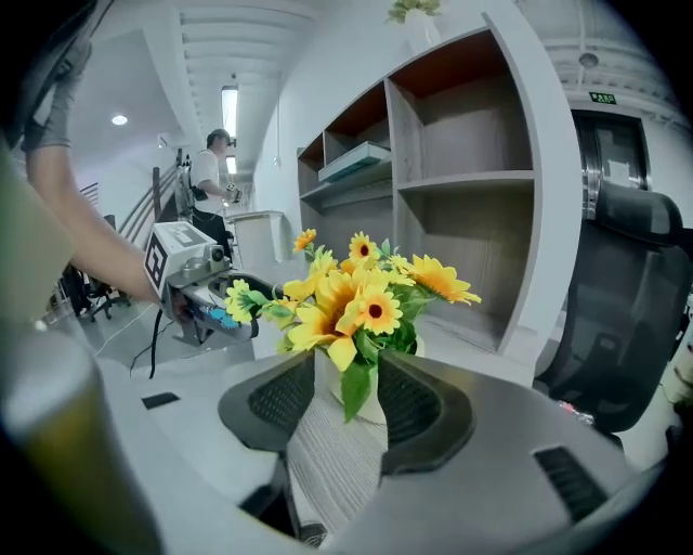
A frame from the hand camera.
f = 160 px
Query: The point at (x=201, y=255) — depth, in cm?
Result: Maybe 16.5 cm.
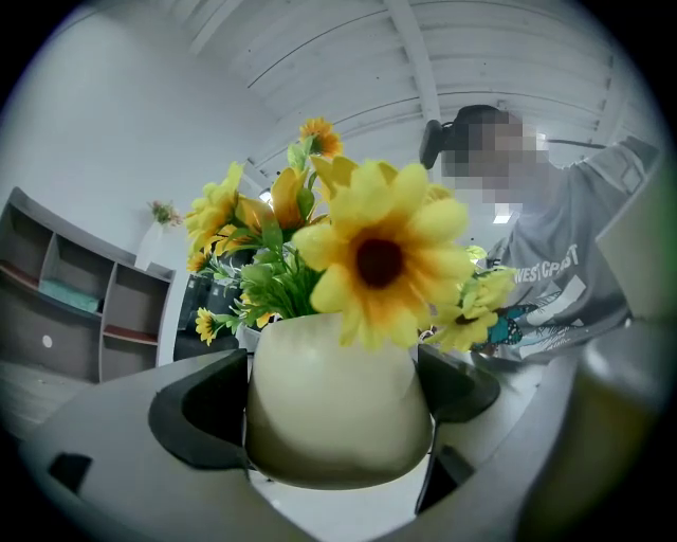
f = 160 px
Query: The point at (x=414, y=384) — depth, in cm?
Result: Maybe 6.1 cm.
